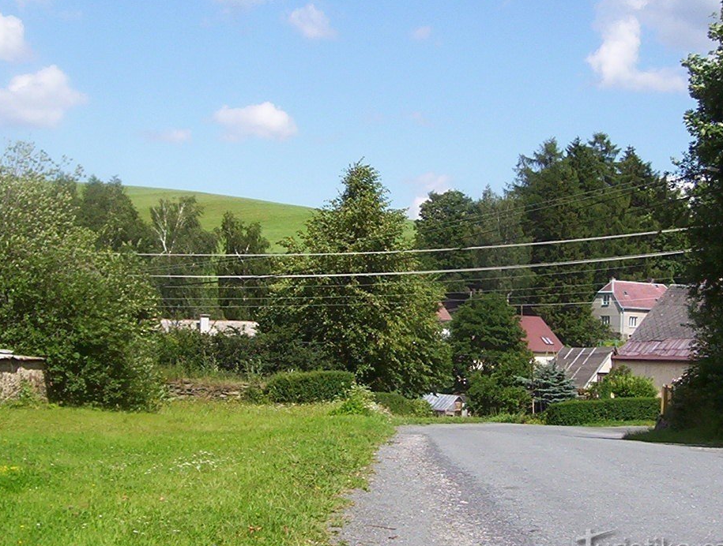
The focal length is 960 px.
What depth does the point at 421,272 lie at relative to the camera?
5328 cm

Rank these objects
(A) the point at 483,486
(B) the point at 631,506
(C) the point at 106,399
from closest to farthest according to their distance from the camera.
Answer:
(B) the point at 631,506 < (A) the point at 483,486 < (C) the point at 106,399

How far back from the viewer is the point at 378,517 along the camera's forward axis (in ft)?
31.7

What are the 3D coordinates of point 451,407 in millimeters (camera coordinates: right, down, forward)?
(6721, 10062, 71936)

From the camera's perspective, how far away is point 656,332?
57091 millimetres

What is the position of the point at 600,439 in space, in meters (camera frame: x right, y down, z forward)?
(6.61, 4.62, 26.66)

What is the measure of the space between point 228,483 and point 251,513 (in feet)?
8.05

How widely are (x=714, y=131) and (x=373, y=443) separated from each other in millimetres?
14157

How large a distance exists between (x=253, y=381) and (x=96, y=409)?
55.7 ft

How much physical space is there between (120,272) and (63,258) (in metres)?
2.73

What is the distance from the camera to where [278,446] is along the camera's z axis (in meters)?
16.7

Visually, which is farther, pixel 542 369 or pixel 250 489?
pixel 542 369

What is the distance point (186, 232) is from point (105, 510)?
6860 centimetres

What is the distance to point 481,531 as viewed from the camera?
8787 millimetres

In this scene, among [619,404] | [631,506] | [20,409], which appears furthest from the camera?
[619,404]

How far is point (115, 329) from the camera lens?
28524 millimetres

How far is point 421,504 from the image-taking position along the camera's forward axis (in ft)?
34.6

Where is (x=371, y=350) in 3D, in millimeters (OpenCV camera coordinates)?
(573, 4367, 53998)

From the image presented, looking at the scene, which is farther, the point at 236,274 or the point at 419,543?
the point at 236,274

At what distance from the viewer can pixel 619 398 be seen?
52934 millimetres

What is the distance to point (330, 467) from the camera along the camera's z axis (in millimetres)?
13587

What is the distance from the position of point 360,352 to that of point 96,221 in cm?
2717

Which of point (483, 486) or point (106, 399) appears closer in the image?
point (483, 486)
